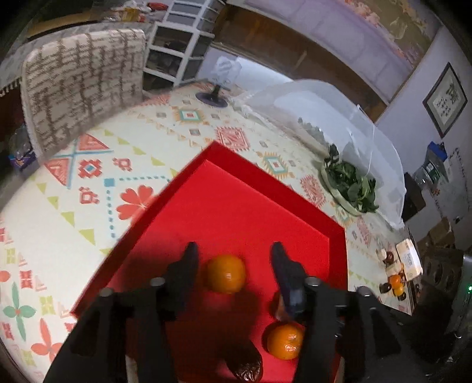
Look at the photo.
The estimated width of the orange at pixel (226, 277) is 31 millimeters.
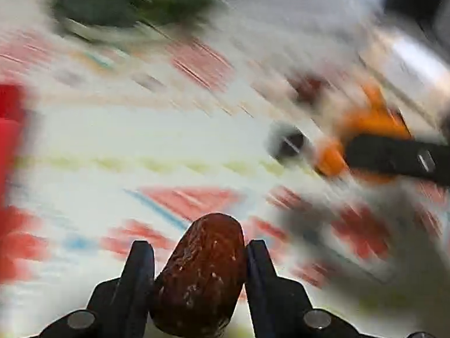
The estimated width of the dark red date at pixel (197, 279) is 25 millimeters.
